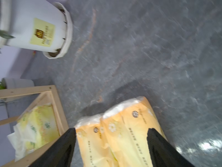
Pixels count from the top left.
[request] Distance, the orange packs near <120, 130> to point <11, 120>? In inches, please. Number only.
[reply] 21
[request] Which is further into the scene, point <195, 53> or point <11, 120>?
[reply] point <11, 120>
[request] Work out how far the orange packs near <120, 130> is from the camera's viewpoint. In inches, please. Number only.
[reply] 7
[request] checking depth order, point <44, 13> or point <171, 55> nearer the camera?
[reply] point <171, 55>
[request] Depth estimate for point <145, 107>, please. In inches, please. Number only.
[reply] 6
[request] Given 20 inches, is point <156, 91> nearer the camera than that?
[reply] yes
